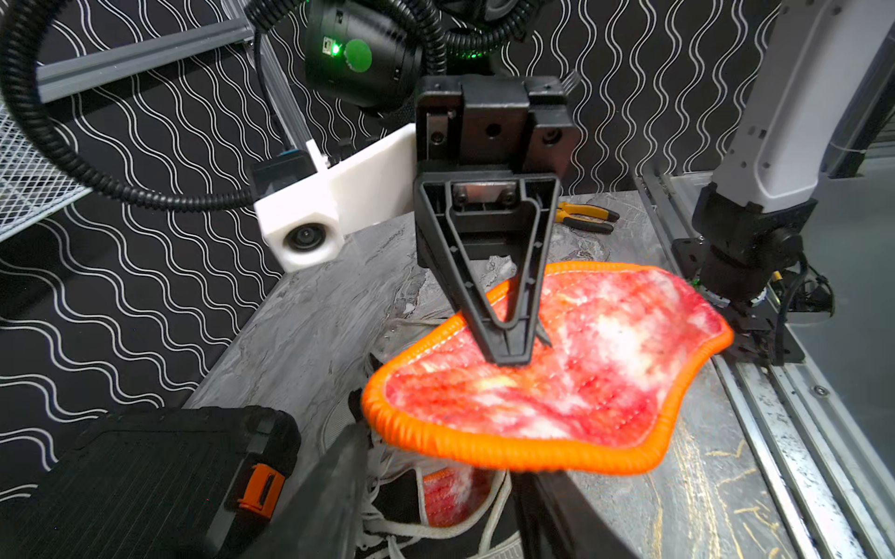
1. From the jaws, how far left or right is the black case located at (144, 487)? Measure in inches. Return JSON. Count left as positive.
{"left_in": 11.6}
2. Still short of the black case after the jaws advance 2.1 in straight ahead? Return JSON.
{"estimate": true}
